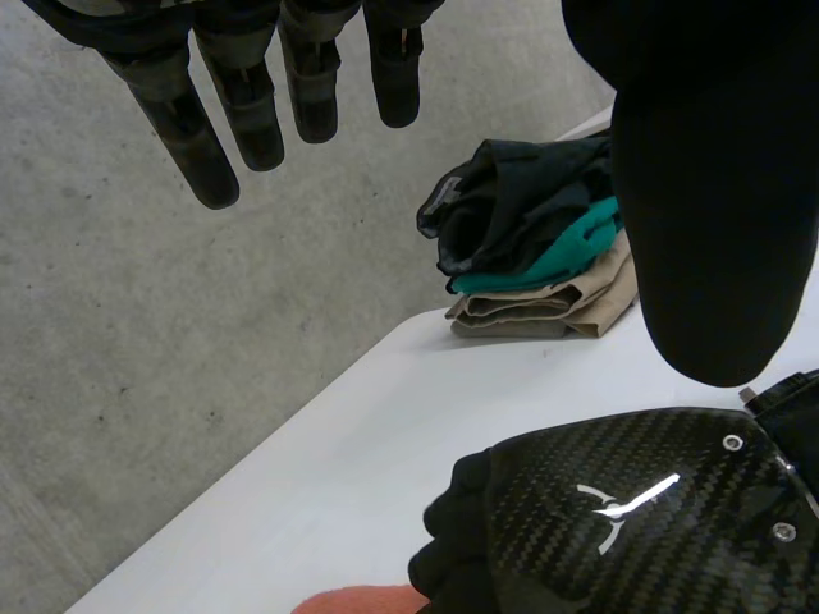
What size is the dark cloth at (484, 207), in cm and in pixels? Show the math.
True span ≈ 20.2 cm
Edges: (420, 210), (591, 203)
Span in pixels = sqrt((591 - 420)^2 + (210 - 203)^2) = 171 px
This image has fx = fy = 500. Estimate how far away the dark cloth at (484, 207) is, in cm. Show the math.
Depth = focal length * true span / span in pixels = 500 * 20.2 / 171 = 59.1 cm
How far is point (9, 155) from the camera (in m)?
0.551
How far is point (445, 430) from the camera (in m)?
0.520
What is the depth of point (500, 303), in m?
0.638
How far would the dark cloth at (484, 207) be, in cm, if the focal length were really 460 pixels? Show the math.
Depth = focal length * true span / span in pixels = 460 * 20.2 / 171 = 54.3 cm
